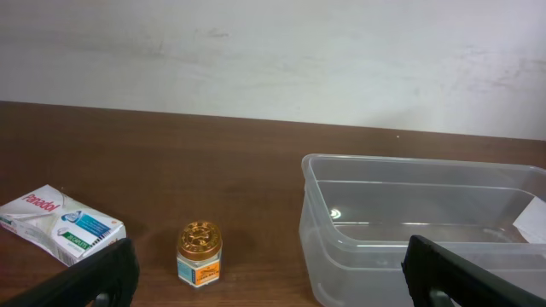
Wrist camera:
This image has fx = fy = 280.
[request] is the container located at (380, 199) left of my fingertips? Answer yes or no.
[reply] No
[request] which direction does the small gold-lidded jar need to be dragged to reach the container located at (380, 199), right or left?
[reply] Right
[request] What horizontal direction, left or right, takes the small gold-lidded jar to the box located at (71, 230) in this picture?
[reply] Left
